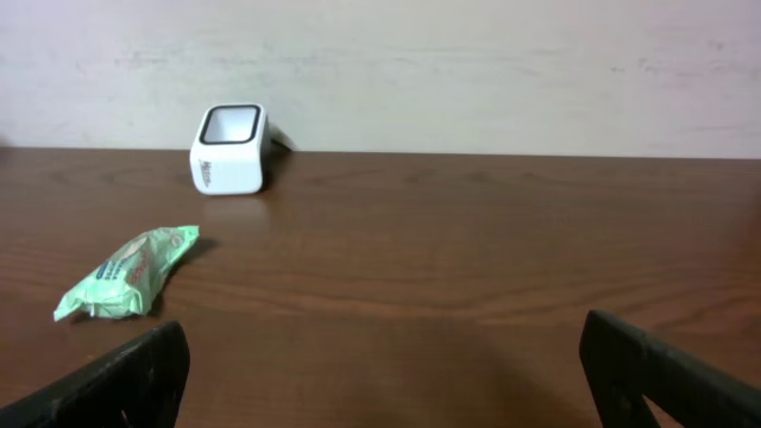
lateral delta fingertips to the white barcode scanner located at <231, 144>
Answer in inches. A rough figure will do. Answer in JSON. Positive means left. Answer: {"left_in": 7}
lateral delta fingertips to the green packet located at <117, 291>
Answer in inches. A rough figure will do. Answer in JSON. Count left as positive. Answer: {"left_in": 8}
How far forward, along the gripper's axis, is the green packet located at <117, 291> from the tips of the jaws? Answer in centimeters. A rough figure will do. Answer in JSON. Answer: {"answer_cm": 18}
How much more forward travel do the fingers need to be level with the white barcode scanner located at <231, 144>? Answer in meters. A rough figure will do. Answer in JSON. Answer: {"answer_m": 0.39}
